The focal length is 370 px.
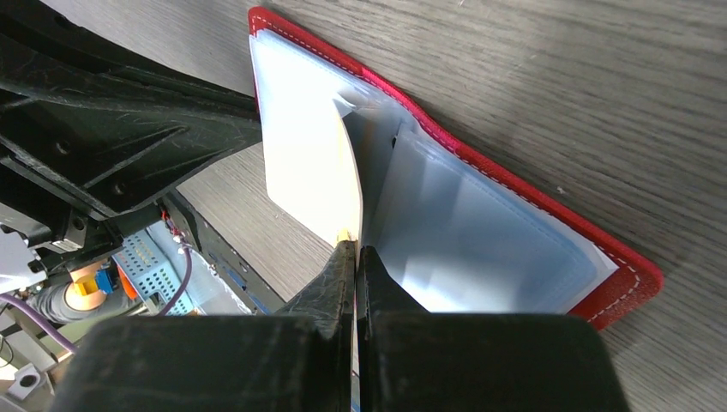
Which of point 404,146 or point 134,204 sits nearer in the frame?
point 404,146

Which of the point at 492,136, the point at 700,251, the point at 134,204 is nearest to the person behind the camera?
the point at 700,251

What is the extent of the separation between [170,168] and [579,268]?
17.1 cm

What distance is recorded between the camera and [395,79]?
0.379 feet

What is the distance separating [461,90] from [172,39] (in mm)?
201

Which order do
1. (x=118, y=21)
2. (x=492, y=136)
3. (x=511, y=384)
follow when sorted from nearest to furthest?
(x=511, y=384), (x=492, y=136), (x=118, y=21)

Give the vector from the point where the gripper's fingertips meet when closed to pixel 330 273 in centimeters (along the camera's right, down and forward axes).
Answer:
(-0.7, 0.2, -4.4)

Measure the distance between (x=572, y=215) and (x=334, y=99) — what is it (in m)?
0.08

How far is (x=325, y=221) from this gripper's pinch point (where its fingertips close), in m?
0.03

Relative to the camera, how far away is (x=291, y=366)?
0.03 metres

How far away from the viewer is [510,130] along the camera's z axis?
9.6cm

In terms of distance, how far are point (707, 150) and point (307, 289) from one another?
0.09 metres

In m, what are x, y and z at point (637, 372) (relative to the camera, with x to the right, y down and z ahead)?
(0.078, 0.047, 0.105)

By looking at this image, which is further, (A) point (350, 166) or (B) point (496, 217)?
(A) point (350, 166)

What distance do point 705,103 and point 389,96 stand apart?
76mm

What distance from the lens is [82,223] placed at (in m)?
0.16

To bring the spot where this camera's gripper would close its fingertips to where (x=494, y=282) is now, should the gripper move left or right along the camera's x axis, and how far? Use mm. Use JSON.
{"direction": "right", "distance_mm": 43}

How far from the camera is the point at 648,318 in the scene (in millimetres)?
95

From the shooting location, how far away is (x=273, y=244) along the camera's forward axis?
277mm

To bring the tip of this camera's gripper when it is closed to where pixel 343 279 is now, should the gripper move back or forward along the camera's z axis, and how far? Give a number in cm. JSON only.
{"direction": "back", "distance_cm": 5.0}

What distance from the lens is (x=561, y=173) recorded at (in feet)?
0.30

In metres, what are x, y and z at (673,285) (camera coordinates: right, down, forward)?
(0.072, 0.018, 0.086)

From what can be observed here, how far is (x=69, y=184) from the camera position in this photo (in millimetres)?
147

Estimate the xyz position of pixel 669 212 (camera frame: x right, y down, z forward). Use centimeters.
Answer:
(6.6, 0.1, 7.9)

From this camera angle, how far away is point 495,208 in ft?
0.34

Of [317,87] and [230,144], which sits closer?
[317,87]

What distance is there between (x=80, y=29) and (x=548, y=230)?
0.18 m
